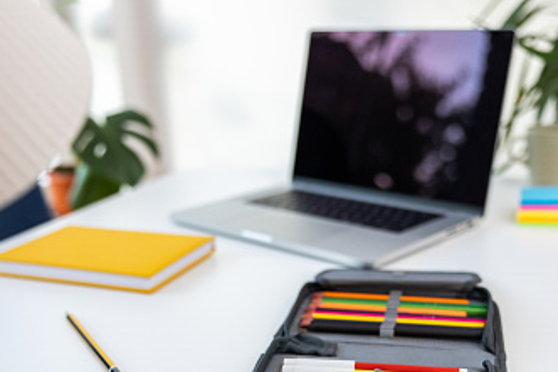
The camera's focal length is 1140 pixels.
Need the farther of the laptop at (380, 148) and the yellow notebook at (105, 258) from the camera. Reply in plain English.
The laptop, I'd say.
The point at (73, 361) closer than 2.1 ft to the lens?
No
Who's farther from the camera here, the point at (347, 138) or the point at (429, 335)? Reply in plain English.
The point at (347, 138) is further.
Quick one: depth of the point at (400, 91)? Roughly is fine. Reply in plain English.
It's 4 ft away.
